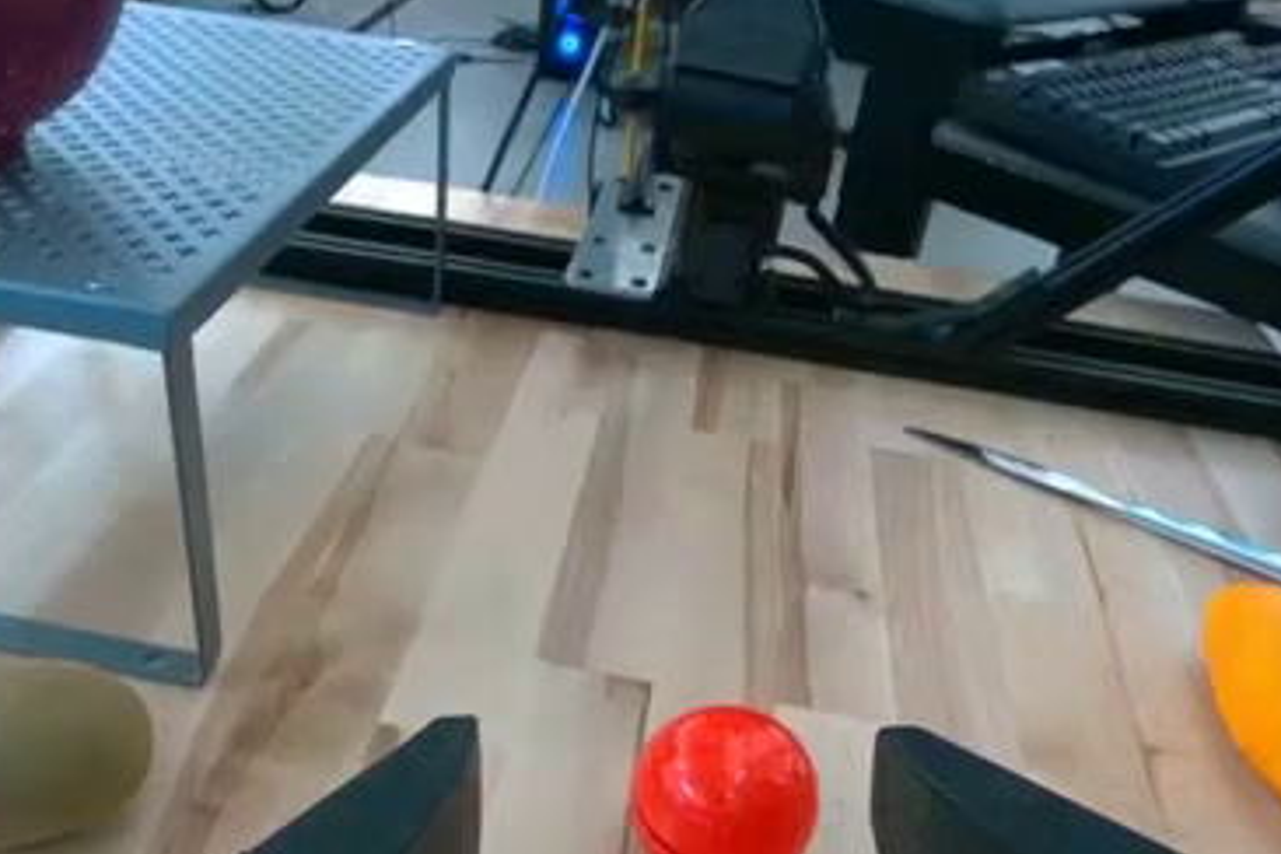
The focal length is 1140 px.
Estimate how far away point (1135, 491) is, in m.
0.55
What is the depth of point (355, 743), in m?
0.37
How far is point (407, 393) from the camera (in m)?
0.55
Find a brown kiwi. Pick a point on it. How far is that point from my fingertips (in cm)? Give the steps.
Where the fingertips would meet: pixel (682, 768), depth: about 11.0 cm
Brown kiwi: pixel (12, 747), depth: about 29.5 cm
Ahead = object depth - fingertip depth = 29.5 - 11.0 = 18.5 cm
Right of the fingertips: about -15.8 cm
Down from the fingertips: about 2.7 cm
Total distance = sqrt(ahead^2 + right^2 + down^2) = sqrt(18.5^2 + (-15.8)^2 + 2.7^2) = 24.5 cm
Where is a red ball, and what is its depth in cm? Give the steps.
Position in the image: (726, 771)
Edge pixels: (635, 801), (817, 801)
Span in pixels = 817 - 635 = 182 px
Physical span: about 5.1 cm
Distance = focal length * physical span / span in pixels = 1140 * 5.1 / 182 = 31.9 cm
